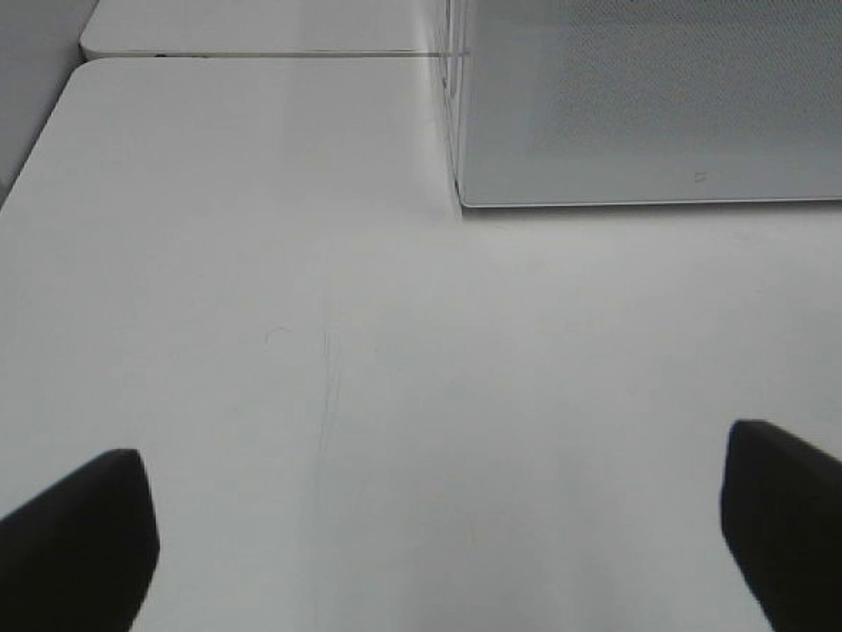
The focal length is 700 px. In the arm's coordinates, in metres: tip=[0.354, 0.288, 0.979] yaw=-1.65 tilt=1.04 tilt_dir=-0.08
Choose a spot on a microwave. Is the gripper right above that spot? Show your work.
Microwave: pixel (581, 100)
Where the gripper would land: below the image
Offset right in the image ≈ 0.100 m
Offset up in the image ≈ 0.358 m
Image right, in the arm's axes = (cos(yaw), sin(yaw)) = (cos(-1.65), sin(-1.65)) = (-0.079, -0.997)
Image up, in the arm's axes = (-sin(yaw), cos(yaw)) = (0.997, -0.079)
Move = offset right × image right + offset up × image up = 0.100 × (-0.079, -0.997) + 0.358 × (0.997, -0.079) = (0.349, -0.128) m
Target = tip + move = (0.354, 0.288) + (0.349, -0.128) = (0.703, 0.160) m
Distance to move = √(0.349² + (-0.128)²) = 0.372 m
Lined up (within 0.02 m)? 0.372 ≥ 0.02, so no
